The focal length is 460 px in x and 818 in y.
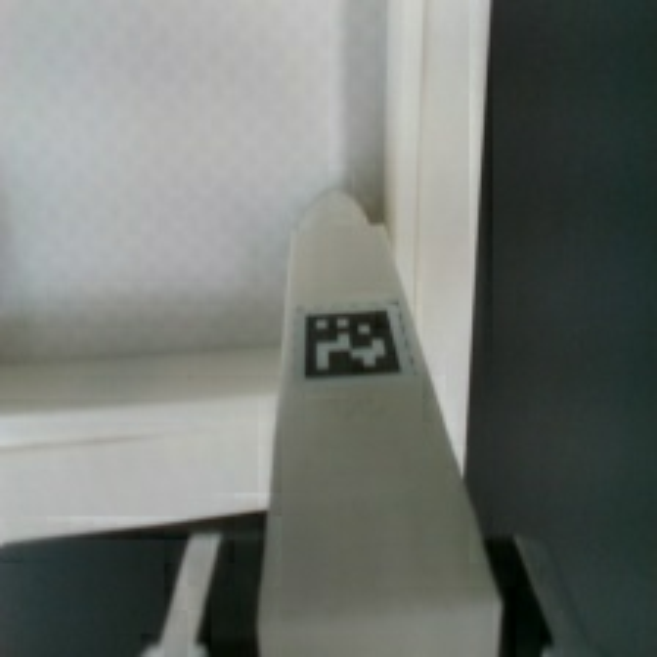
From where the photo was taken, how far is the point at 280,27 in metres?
0.168

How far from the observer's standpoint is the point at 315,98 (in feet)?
0.571

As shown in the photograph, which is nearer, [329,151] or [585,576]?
[329,151]

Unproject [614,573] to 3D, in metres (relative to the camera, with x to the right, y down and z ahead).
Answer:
(0.141, 0.070, 0.232)

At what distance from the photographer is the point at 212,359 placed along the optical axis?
0.608 ft

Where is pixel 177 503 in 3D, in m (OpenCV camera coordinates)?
(-0.057, 0.037, 0.171)

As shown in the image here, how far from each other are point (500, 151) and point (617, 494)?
11.6 cm

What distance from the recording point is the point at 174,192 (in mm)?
176

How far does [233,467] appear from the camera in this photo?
6.73 inches

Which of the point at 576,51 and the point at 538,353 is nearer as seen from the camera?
the point at 576,51

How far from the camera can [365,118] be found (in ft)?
0.582

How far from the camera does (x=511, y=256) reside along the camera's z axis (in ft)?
0.638

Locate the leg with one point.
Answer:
[359,412]

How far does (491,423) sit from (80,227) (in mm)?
176

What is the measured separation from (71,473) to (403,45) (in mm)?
141

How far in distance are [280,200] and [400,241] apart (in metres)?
0.049

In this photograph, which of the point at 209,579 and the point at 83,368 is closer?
the point at 209,579

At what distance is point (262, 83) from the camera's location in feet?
0.563
